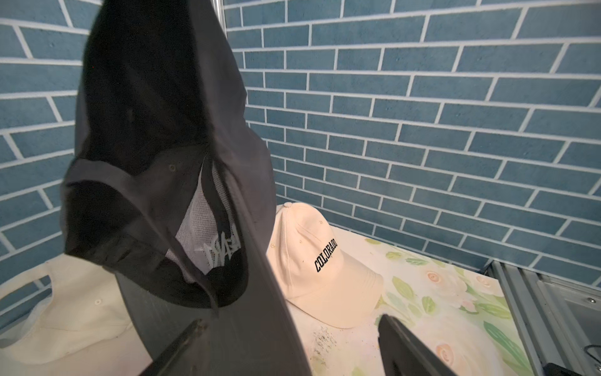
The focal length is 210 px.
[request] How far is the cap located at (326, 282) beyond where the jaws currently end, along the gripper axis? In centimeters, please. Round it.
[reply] 21 centimeters
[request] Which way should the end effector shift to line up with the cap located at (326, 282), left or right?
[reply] right
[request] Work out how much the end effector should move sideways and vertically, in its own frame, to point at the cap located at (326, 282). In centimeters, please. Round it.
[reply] right 6 centimeters, down 20 centimeters
